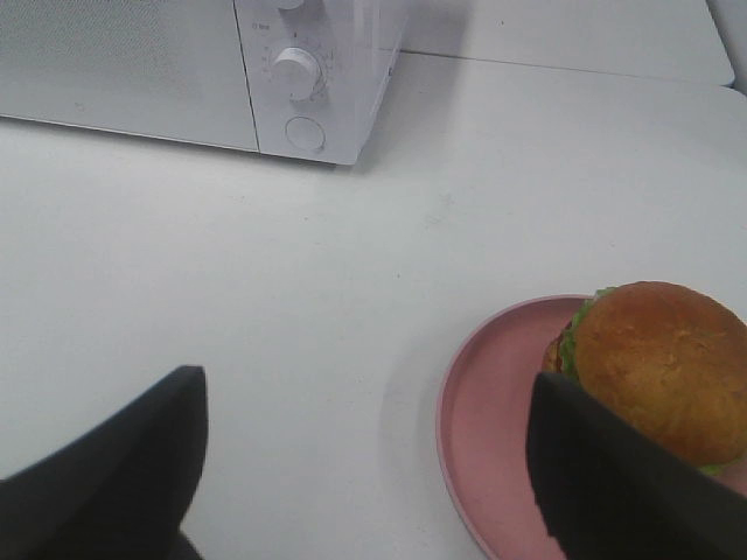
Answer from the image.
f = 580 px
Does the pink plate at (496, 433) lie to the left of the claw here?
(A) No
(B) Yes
(A) No

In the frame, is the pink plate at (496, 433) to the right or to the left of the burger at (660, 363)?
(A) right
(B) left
(B) left

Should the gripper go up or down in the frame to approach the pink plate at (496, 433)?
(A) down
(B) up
(A) down

